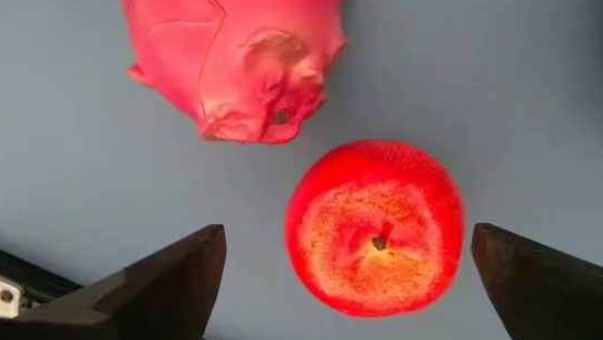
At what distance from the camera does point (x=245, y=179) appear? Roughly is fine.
216 millimeters
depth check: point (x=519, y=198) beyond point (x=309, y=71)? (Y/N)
Y
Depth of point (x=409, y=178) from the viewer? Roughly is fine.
131 millimeters
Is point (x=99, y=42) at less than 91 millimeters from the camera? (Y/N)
N
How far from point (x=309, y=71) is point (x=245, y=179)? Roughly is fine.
104 millimeters
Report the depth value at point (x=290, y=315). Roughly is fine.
231 millimeters
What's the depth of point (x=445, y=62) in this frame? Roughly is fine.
176 millimeters
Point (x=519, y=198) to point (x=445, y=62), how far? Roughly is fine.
81 millimeters
